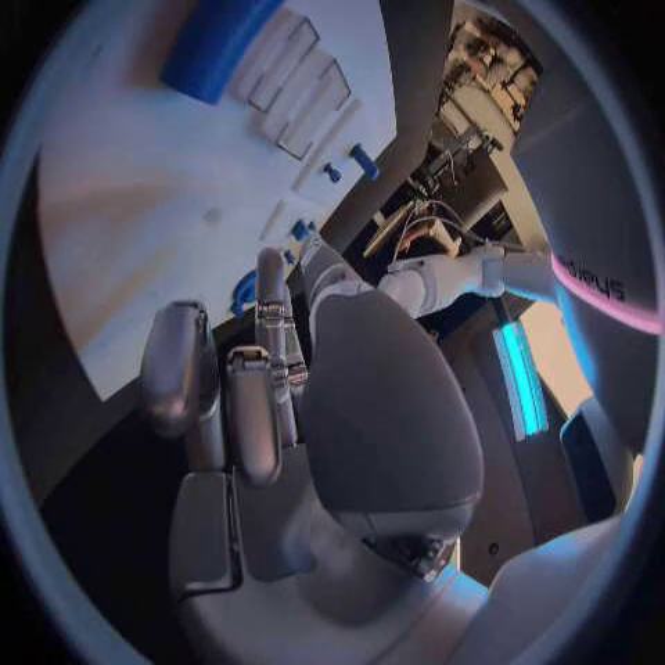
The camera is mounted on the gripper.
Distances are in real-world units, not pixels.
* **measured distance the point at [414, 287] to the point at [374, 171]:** 8 inches.
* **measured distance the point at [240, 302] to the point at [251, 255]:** 3 inches.
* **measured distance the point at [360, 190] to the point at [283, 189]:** 10 inches.
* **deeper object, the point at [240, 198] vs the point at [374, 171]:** The point at [374, 171].
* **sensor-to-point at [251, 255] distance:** 9 inches.
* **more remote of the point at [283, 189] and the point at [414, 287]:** The point at [414, 287].
